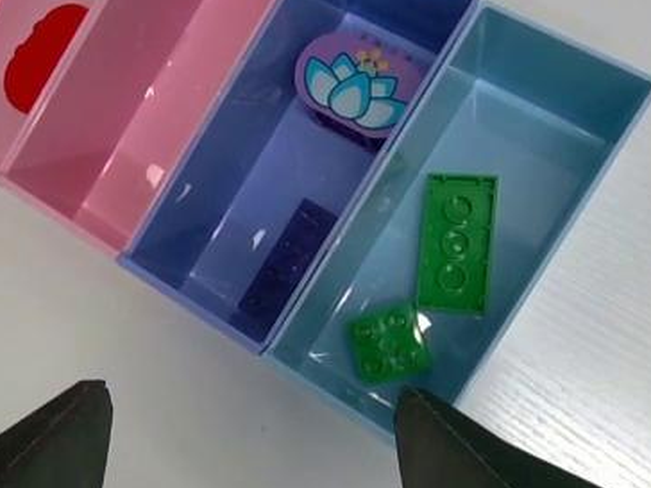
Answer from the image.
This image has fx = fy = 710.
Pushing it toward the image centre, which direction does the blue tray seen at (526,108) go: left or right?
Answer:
left
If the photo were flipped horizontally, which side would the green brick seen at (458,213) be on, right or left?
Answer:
left
